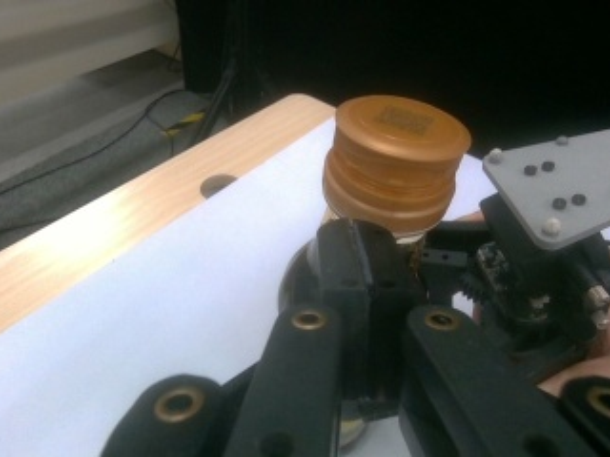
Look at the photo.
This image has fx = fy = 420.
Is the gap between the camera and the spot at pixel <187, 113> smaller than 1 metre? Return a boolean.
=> false
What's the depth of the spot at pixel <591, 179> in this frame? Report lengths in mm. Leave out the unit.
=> 151
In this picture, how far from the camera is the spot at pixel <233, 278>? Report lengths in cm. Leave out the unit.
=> 37.4
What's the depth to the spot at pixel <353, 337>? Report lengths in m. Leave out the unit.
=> 0.079
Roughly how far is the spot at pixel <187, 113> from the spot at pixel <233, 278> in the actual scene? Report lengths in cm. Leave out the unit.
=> 157.5
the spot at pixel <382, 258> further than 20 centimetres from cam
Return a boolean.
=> false
